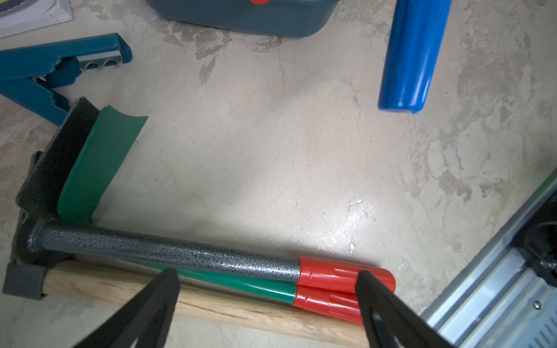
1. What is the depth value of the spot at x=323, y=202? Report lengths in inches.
9.2 in
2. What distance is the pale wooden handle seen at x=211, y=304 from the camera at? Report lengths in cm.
19.4 cm
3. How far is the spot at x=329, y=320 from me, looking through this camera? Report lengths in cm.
20.8 cm
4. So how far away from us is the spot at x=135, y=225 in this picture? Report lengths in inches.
8.3 in
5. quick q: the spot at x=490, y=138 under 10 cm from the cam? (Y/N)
N
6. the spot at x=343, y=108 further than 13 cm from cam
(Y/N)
Y
